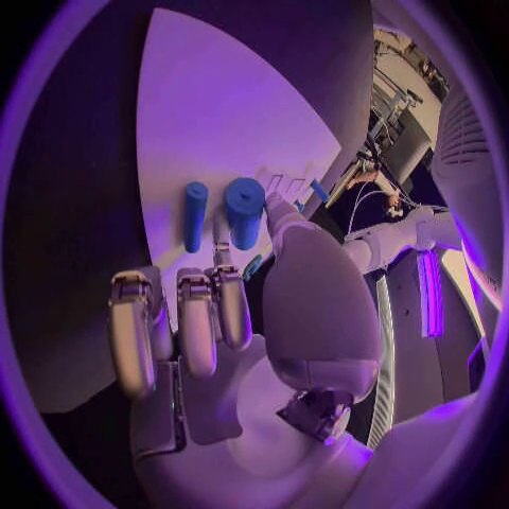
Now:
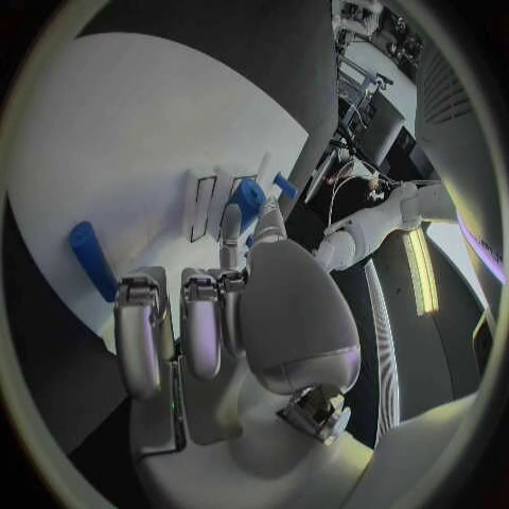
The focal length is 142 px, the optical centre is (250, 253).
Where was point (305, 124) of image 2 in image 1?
[341, 140]
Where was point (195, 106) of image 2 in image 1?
[281, 123]
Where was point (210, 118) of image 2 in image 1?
[287, 133]
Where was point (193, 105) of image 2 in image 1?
[281, 122]
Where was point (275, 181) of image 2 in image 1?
[311, 185]
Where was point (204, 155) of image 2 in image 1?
[276, 158]
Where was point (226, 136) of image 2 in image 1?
[291, 147]
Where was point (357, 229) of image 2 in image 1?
[375, 241]
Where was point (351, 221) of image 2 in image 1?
[370, 232]
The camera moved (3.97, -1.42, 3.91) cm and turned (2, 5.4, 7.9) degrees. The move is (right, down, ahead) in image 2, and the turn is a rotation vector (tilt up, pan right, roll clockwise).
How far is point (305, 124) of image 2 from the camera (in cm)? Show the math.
Match in image 1: (341, 140)
Lens distortion: too large to triangulate
Estimated depth: about 21.5 cm
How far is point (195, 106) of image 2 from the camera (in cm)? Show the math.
Match in image 1: (281, 123)
Lens distortion: too large to triangulate
Estimated depth: about 6.8 cm
